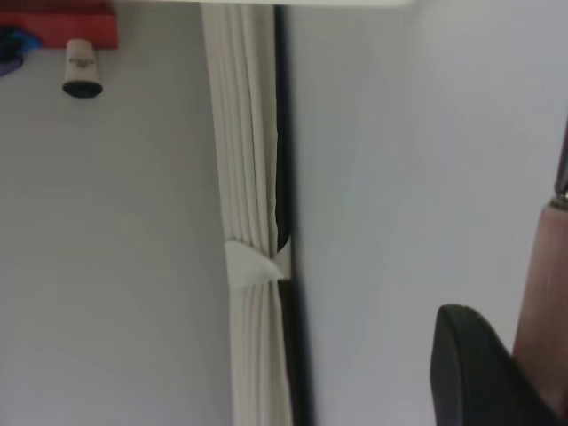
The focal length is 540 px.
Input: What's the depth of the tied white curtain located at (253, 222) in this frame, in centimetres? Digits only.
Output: 122.0
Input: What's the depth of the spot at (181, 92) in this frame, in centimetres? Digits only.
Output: 142.8
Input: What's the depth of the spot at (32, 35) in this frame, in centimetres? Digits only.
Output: 129.9
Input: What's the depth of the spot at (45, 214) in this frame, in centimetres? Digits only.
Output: 132.5
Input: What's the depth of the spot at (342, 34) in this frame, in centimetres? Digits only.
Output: 92.2
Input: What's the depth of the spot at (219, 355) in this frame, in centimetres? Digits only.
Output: 147.5
